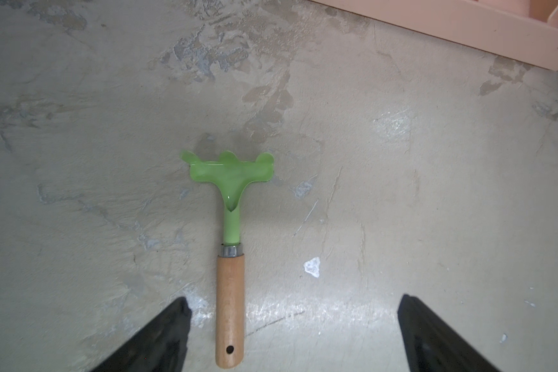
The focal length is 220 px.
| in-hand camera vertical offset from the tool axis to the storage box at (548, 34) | Up 4.6 in |
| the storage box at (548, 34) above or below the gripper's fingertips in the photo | Above |
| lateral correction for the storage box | Right |
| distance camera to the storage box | 8.5 in |
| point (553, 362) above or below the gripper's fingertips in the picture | Below |
